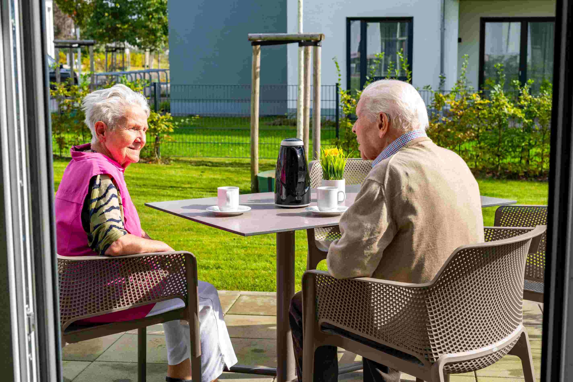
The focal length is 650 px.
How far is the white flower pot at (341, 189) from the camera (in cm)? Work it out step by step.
Opposite edges: (320, 185), (345, 185)
True size ≈ 12.0 cm
Size in pixels = 345 - 320 = 25 px
Distance = focal length × true size / size in pixels = 650 × 12.0 / 25 = 312.0 cm
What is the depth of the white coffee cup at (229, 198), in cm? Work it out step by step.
Opposite edges: (228, 186), (228, 211)
True size ≈ 11.2 cm
Size in pixels = 211 - 186 = 25 px
Distance = focal length × true size / size in pixels = 650 × 11.2 / 25 = 291.2 cm
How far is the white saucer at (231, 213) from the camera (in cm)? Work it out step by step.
Opposite edges: (206, 210), (250, 209)
True size ≈ 19.9 cm
Size in pixels = √((250 - 206)² + (210 - 209)²) = 44 px
Distance = focal length × true size / size in pixels = 650 × 19.9 / 44 = 294.0 cm
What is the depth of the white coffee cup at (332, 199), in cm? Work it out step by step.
Opposite edges: (316, 196), (345, 196)
True size ≈ 13.1 cm
Size in pixels = 345 - 316 = 29 px
Distance = focal length × true size / size in pixels = 650 × 13.1 / 29 = 293.6 cm
